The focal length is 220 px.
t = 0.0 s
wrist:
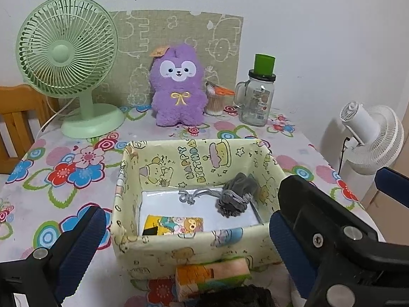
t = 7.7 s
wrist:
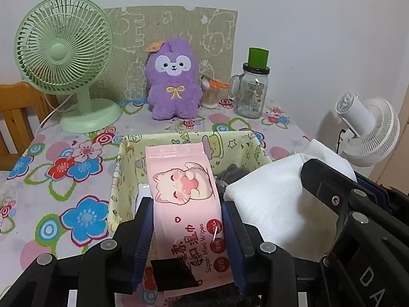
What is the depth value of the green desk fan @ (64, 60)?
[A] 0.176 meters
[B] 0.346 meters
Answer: B
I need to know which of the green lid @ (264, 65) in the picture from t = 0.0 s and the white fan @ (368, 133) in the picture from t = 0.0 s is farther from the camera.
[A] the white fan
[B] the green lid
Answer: A
